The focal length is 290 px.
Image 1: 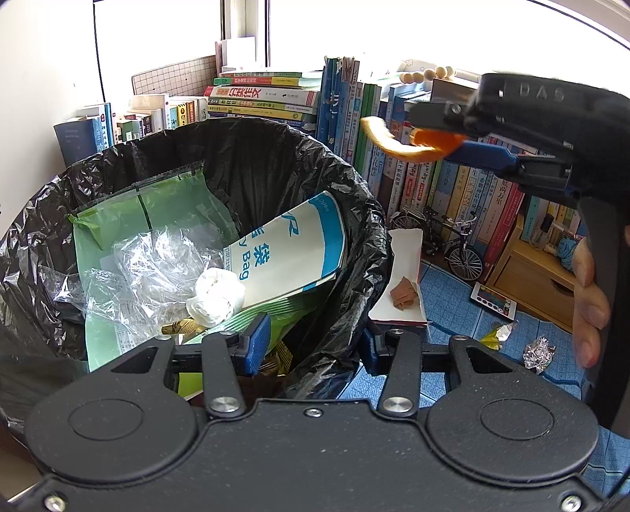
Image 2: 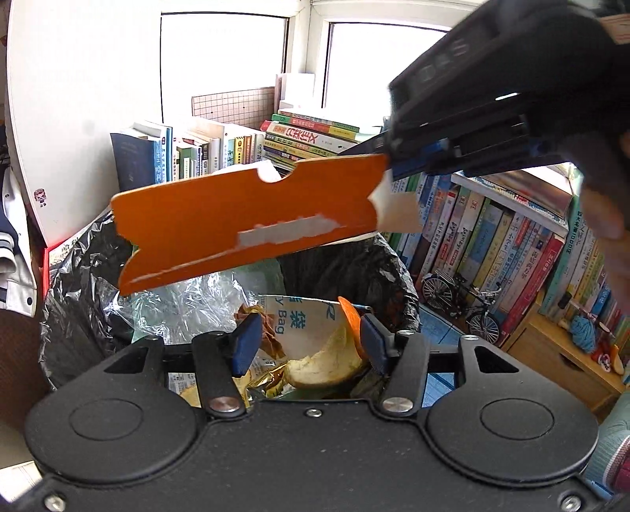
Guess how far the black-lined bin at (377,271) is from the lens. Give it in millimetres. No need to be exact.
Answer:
212
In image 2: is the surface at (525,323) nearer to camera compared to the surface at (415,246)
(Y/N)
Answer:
Y
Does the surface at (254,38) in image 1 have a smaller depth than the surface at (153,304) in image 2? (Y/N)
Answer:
N
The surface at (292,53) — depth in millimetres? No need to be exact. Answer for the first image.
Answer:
708
